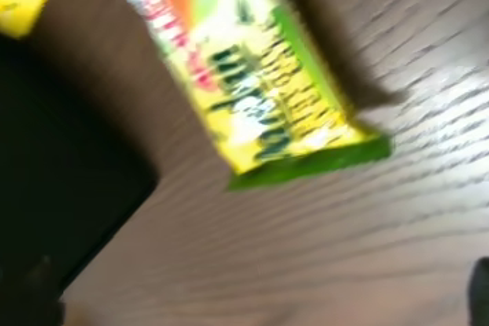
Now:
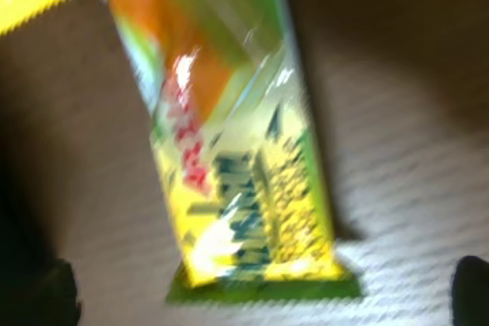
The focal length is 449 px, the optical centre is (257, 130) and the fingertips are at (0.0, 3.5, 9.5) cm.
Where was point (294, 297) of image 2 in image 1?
[330, 167]
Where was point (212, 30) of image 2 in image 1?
out of view
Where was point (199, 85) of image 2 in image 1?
out of view
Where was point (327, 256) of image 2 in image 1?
[340, 124]
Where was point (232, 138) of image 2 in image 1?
[215, 35]
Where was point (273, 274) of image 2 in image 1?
[298, 150]
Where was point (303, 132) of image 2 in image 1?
[276, 11]
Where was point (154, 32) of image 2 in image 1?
out of view
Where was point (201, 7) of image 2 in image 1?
out of view
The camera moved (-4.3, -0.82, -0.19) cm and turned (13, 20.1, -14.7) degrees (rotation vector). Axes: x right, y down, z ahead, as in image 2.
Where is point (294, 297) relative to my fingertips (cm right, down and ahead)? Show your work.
In image 1: (330, 167)
Lens distortion: small
With the camera's turn undone = (330, 167) rotated by (-13, -20.1, 14.7) degrees = (145, 272)
Shift in x = 145 - 294 = -149 px
Pixels from centre = 145 - 257 = -112 px
Depth = (focal length * move right - pixels from centre * move ahead) / shift = (449 * (-4.3) - (-112) * (-0.19)) / (-149) = (-1930.7 - 21.28) / (-149) = -1951.98 / (-149) = 13.1 cm
Right of the camera = (x - centre x) * depth / focal length = (294 - 257) * 13.1 / 449 = 1.1 cm
Down from the camera = (y - centre y) * depth / focal length = (297 - 130) * 13.1 / 449 = 4.9 cm
Offset = (right, down, depth) - fingertips = (1.1, 4.9, 13.1) - (0.0, 3.5, 9.5) = (1.1, 1.4, 3.6) cm
Would the fingertips close on that exact spot? no
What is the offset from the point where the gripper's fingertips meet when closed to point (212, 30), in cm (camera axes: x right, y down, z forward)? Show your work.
In image 1: out of view, so can't triangulate
Estimated depth ~ 11.1 cm
Right of the camera = (x - centre x) * depth / focal length = (212 - 257) * 11.1 / 449 = -1.1 cm
Down from the camera = (y - centre y) * depth / focal length = (30 - 130) * 11.1 / 449 = -2.5 cm
Offset = (right, down, depth) - fingertips = (-1.1, -2.5, 11.1) - (0.0, 3.5, 9.5) = (-1.1, -6.0, 1.6) cm
Would the fingertips close on that exact spot? no
